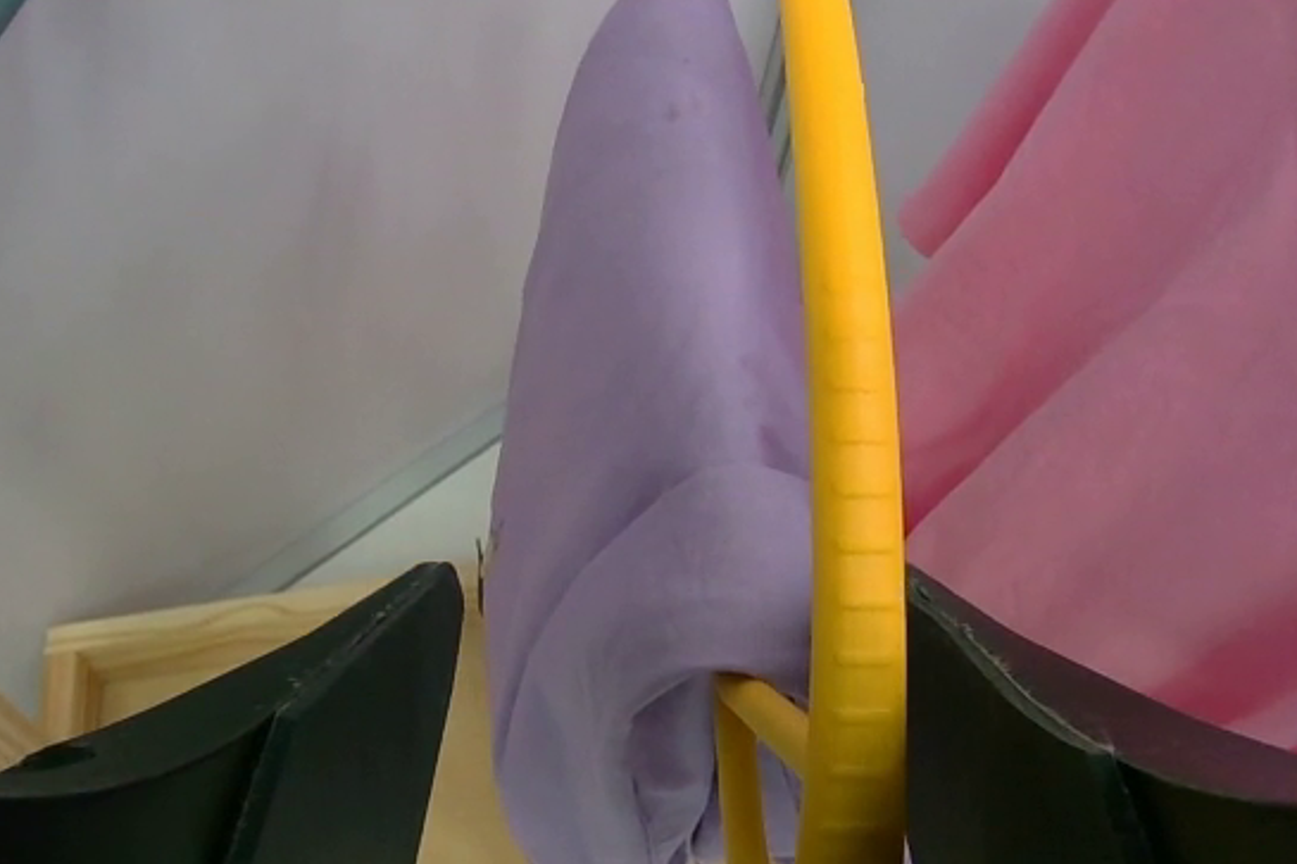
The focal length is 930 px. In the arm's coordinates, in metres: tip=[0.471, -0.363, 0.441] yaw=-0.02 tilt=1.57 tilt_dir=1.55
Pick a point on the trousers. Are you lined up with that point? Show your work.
Trousers: pixel (631, 489)
Spot straight below the gripper: (645, 649)
Offset right in the image: about -0.003 m
Offset up in the image: about 0.039 m
Image right, in the arm's axes = (cos(yaw), sin(yaw)) = (cos(-0.02), sin(-0.02)) = (1.000, -0.020)
Image up, in the arm's axes = (-sin(yaw), cos(yaw)) = (0.020, 1.000)
Move = offset right * image right + offset up * image up = -0.003 * (1.000, -0.020) + 0.039 * (0.020, 1.000) = (-0.002, 0.039) m
Target = tip + move = (0.471, -0.363) + (-0.002, 0.039) = (0.469, -0.324) m
Distance to move = sqrt((-0.002)^2 + 0.039^2) = 0.039 m
Lined up (within 0.02 m)? 0.039 >= 0.02, so no
